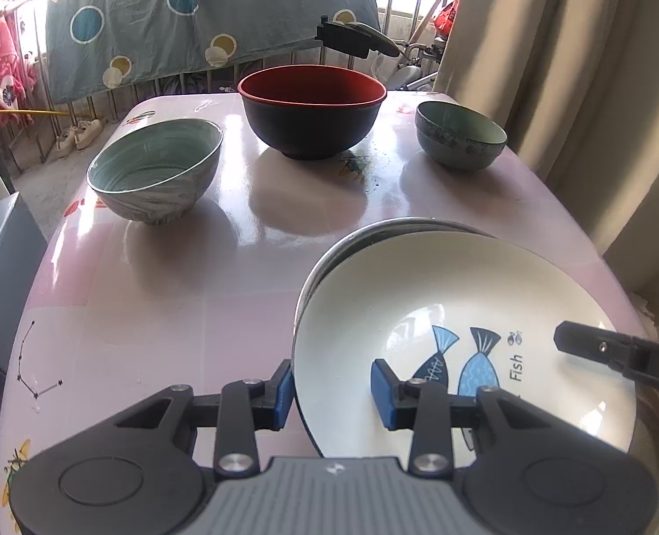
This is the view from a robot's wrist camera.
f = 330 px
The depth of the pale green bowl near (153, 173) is 0.28 m.
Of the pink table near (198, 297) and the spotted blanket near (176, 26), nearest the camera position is the pink table.
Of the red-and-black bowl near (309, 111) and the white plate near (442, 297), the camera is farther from the red-and-black bowl.
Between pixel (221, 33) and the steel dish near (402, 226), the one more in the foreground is the steel dish near (402, 226).
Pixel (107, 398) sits 0.16 m from the camera.
